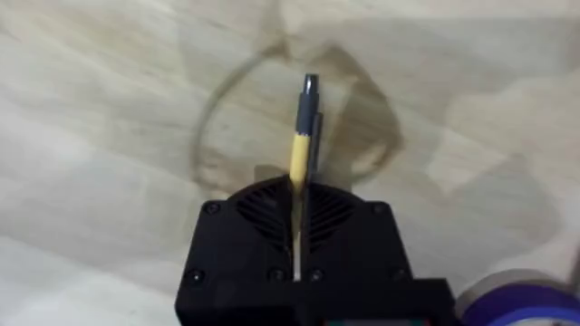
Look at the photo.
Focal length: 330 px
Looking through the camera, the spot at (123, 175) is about 21.3 cm away.
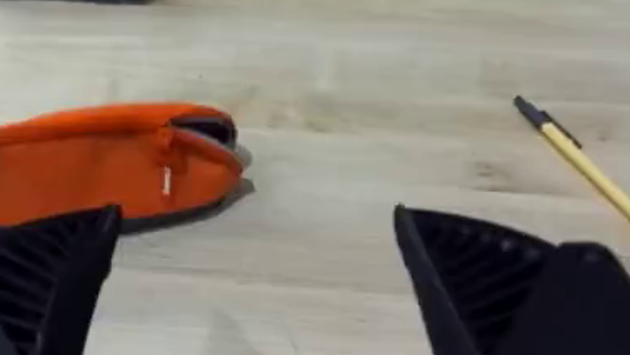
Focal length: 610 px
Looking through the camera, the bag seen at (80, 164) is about 42.5 cm away.
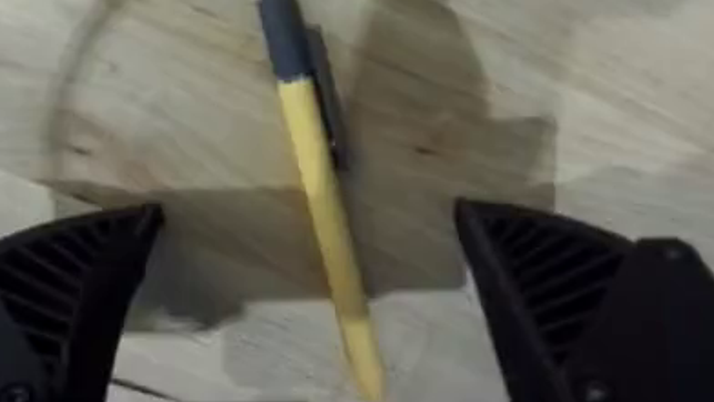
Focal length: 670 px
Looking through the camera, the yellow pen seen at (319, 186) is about 19.4 cm away.
